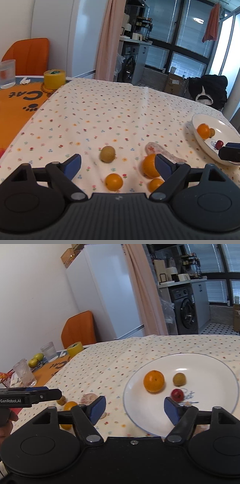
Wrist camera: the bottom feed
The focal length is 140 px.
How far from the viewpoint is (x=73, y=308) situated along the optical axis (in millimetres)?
1348

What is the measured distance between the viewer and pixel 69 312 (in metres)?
1.338

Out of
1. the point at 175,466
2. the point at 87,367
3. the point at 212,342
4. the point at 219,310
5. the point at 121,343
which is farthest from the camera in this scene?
the point at 219,310

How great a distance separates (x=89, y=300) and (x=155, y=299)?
61.1 centimetres

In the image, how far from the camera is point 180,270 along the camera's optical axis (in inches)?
79.76

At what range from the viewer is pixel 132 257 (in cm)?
96.4

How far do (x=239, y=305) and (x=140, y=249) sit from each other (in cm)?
181.9

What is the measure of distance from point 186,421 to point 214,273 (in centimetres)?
282.4

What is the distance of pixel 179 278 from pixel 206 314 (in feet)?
3.096

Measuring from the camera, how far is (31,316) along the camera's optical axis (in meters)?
1.097

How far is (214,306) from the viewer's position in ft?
6.350

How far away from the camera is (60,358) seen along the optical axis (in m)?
0.724

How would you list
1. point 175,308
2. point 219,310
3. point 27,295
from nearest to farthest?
1. point 27,295
2. point 175,308
3. point 219,310

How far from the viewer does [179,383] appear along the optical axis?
249 mm

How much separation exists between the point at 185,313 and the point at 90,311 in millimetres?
1206

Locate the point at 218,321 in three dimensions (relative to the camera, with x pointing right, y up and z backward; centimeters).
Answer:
(185.5, 82.3, -203.3)

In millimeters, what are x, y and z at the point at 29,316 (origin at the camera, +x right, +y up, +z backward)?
(-904, 465, -1090)

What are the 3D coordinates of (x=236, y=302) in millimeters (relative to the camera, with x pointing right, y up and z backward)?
(1998, 1103, -1569)

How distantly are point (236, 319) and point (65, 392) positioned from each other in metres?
2.423

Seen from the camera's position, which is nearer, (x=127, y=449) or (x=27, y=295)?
(x=127, y=449)

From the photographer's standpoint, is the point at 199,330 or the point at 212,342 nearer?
the point at 212,342

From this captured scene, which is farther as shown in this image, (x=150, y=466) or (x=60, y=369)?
(x=60, y=369)

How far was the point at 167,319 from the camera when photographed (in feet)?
4.656
